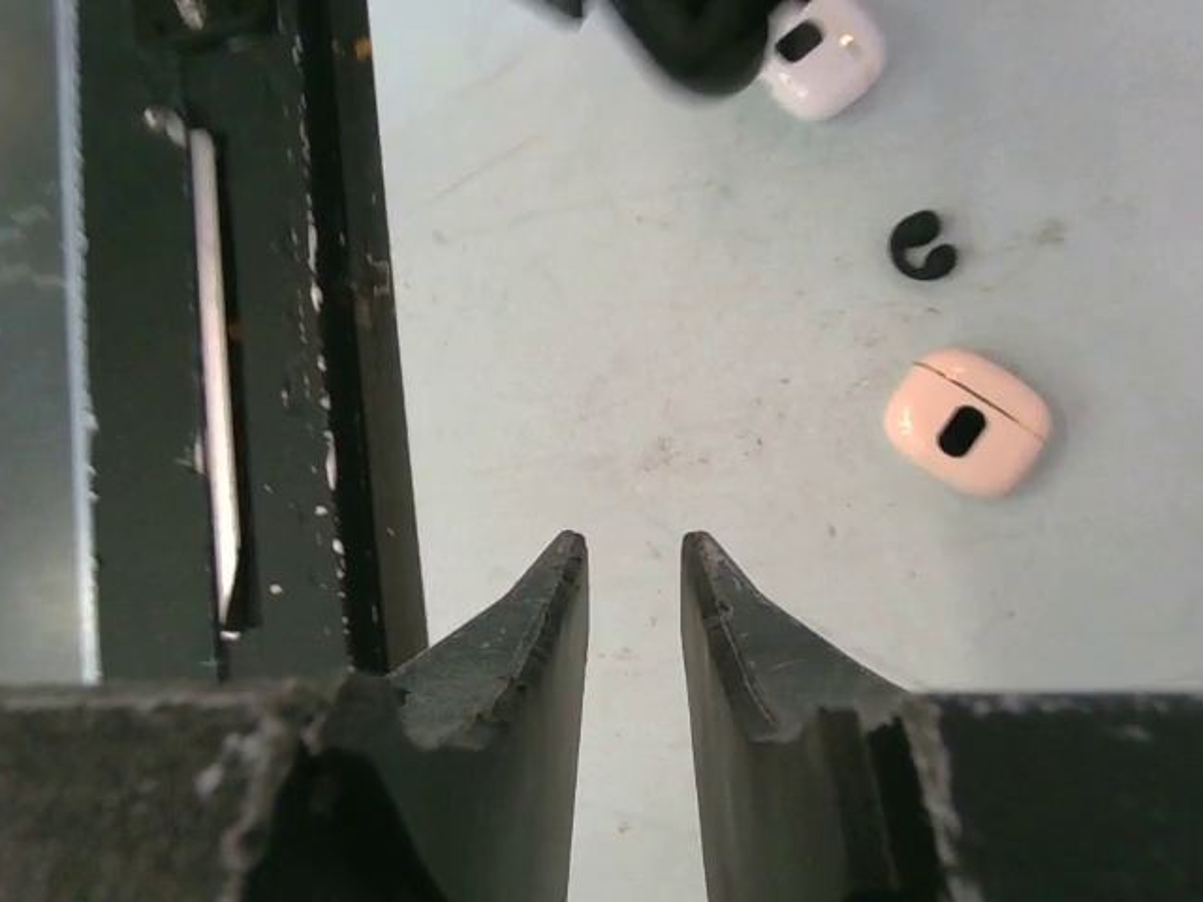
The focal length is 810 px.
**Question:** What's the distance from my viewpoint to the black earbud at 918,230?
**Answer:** ~30.6 cm.

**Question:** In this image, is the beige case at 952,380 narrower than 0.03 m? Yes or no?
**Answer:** No.

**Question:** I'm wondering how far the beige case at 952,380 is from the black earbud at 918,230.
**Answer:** ~6.3 cm.

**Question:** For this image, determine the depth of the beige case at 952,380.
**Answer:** ~28.5 cm.

